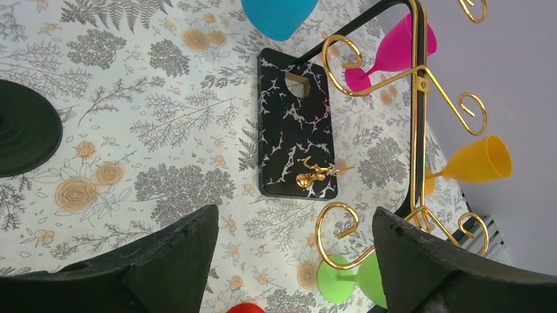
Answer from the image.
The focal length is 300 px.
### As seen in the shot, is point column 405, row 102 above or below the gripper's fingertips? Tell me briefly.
Point column 405, row 102 appears above the gripper's fingertips in the shot.

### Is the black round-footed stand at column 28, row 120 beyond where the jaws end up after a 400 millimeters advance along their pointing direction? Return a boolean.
false

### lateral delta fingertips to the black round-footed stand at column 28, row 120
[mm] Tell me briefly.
Estimate: 292 millimeters left.

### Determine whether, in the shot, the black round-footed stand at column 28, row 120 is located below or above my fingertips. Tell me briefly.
In the shot, the black round-footed stand at column 28, row 120 is above the fingertips.

